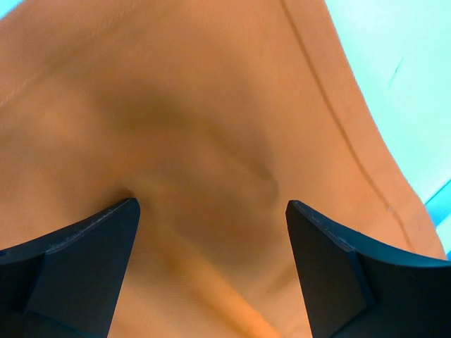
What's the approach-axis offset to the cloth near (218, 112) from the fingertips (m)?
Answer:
0.037 m.
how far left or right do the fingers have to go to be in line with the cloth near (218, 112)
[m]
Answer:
Right by 0.003 m.
